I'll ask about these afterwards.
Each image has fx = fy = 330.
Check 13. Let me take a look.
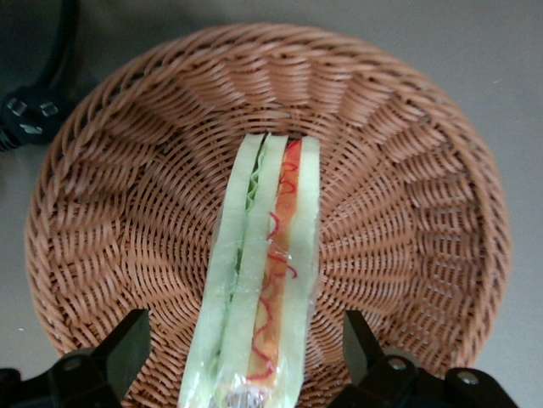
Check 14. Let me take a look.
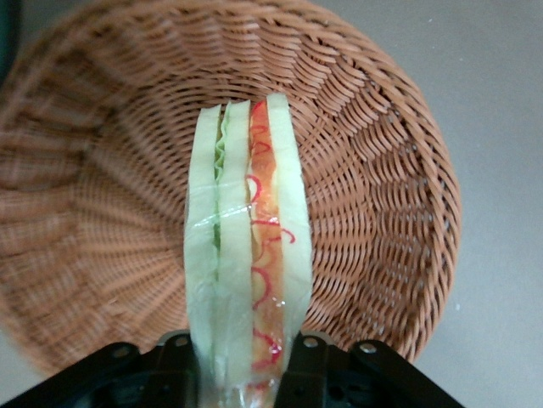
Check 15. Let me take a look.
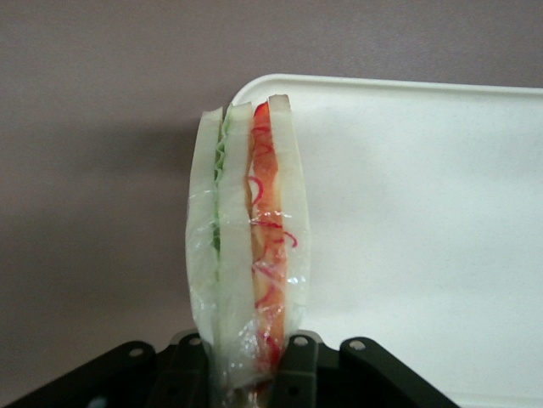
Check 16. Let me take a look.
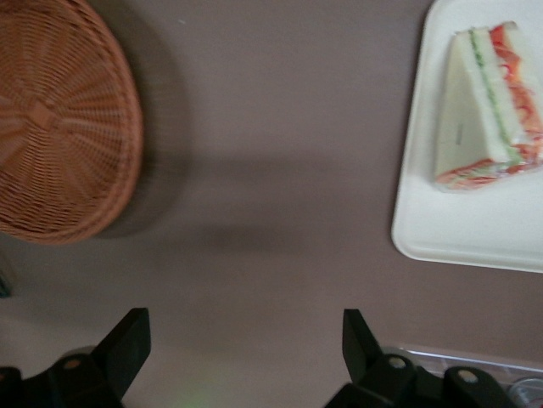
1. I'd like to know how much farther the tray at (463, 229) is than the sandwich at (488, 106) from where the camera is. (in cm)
~9 cm
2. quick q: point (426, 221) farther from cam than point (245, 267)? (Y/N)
N
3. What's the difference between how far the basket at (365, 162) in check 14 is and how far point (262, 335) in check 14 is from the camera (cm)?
~10 cm
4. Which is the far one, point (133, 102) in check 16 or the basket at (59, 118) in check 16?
the basket at (59, 118) in check 16
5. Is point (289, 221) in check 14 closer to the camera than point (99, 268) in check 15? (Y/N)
Y
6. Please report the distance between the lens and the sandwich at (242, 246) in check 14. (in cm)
~12 cm
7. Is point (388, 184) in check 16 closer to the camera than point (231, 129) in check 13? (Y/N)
N
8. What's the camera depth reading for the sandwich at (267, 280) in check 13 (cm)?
~15 cm
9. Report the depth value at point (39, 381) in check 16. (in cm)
~10 cm
